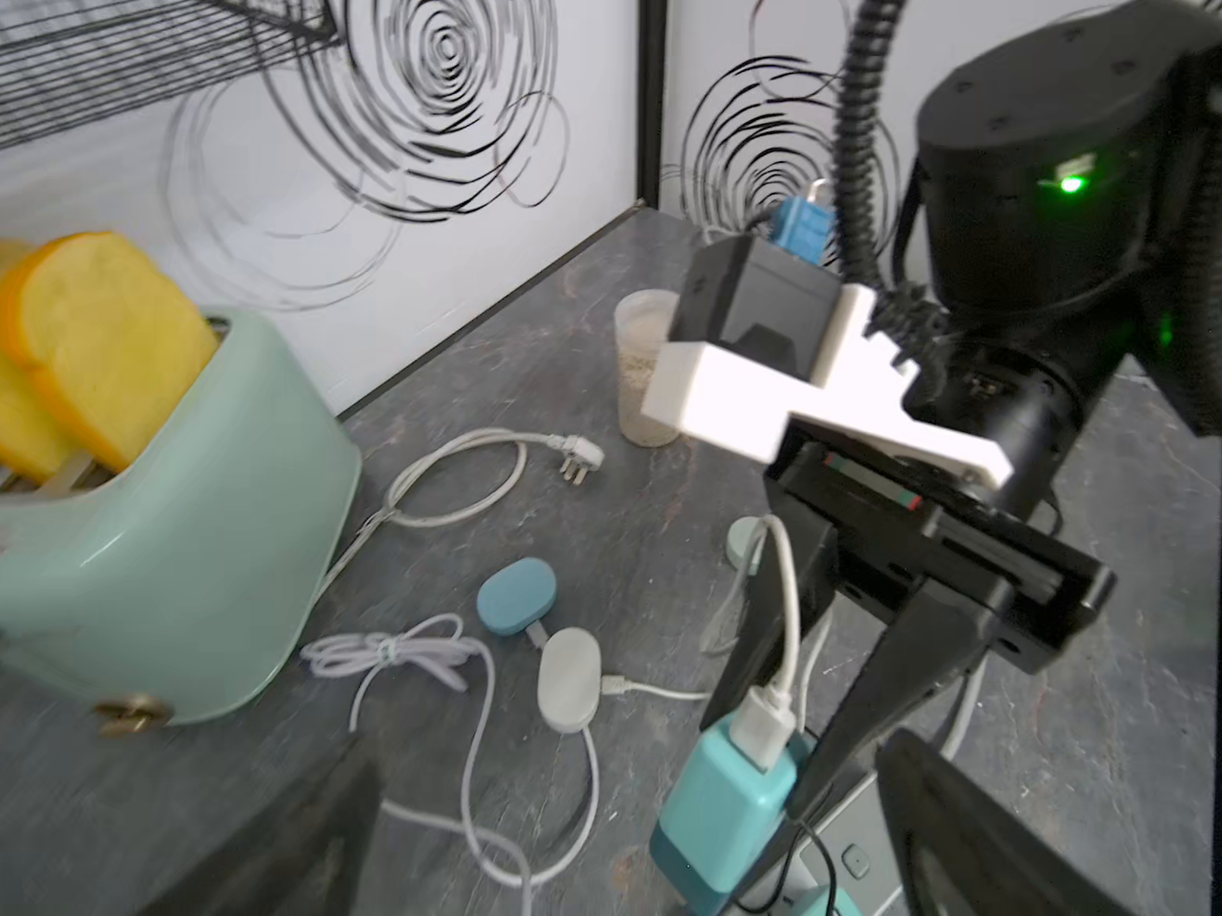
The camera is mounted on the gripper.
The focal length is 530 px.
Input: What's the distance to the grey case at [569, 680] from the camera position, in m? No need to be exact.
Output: 0.35 meters
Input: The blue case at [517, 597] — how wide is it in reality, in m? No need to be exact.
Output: 0.06 meters
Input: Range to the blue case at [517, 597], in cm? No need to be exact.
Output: 39 centimeters
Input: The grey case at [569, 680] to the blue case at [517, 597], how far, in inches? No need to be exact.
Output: 3 inches
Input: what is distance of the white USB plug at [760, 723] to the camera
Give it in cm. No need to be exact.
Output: 15 centimeters
